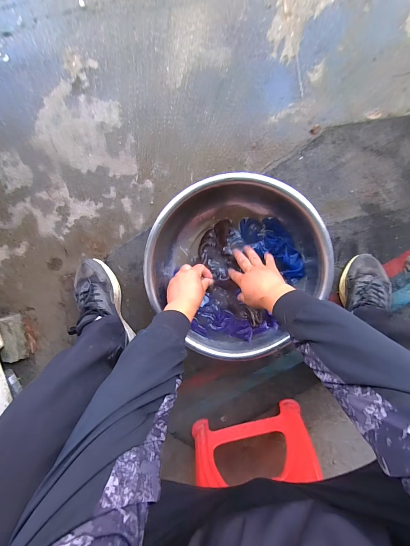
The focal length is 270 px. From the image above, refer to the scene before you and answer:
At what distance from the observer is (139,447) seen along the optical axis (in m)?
0.267

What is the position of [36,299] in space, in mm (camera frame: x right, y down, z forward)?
(-475, 74, 751)

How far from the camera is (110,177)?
2.275 feet

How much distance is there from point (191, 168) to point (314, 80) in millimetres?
362

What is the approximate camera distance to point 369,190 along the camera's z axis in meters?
0.676

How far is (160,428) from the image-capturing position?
0.312 metres

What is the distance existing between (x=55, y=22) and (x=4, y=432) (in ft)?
2.918

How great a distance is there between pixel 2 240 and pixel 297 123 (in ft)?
2.710

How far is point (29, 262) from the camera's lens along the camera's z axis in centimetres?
73.0

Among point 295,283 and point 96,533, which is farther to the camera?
point 295,283

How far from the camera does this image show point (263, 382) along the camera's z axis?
0.749 metres

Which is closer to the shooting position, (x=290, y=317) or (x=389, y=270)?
(x=290, y=317)

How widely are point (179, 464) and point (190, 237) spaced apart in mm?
654

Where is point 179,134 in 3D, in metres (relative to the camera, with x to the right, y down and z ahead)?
(-0.065, -0.346, 0.667)

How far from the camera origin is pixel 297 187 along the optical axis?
2.238 feet

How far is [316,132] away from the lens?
2.168ft

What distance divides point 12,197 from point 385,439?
886mm

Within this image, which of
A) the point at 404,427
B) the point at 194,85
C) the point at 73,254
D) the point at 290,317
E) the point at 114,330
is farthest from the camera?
the point at 73,254

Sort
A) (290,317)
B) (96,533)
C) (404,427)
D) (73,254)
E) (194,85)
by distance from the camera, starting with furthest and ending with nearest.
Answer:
(73,254)
(194,85)
(290,317)
(404,427)
(96,533)

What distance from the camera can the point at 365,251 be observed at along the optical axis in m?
0.710

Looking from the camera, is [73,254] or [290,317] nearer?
[290,317]

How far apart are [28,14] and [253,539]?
1.088 meters

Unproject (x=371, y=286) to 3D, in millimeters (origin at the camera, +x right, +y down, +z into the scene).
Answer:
(400, 32, 641)
